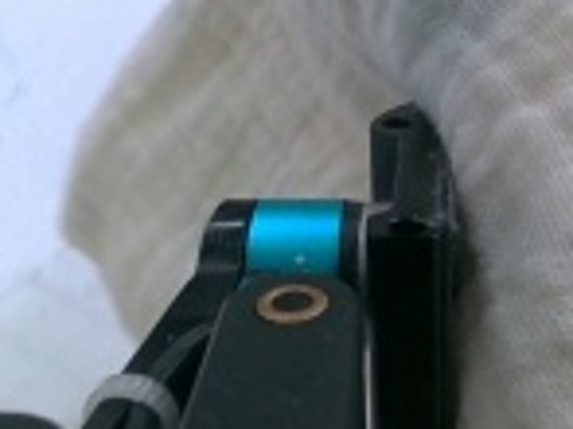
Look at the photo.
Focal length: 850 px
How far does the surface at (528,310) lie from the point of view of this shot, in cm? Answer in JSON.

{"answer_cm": 8.2}

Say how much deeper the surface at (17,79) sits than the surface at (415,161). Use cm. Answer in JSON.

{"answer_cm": 23.9}

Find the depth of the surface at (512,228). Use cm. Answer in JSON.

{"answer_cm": 8.4}

